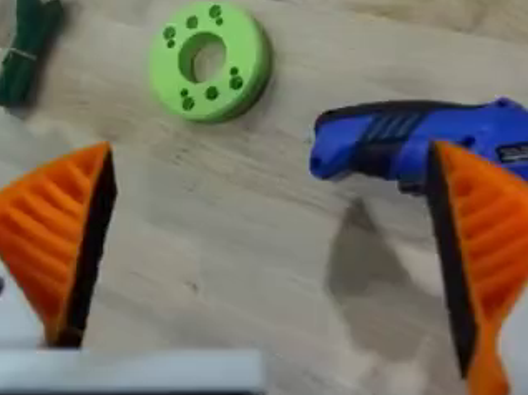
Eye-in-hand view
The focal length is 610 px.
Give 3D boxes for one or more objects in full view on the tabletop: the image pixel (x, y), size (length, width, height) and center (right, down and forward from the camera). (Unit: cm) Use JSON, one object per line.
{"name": "green plastic ring", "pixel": [238, 85], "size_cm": [9.0, 8.5, 2.2], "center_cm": [-3.6, -9.4, 42.7]}

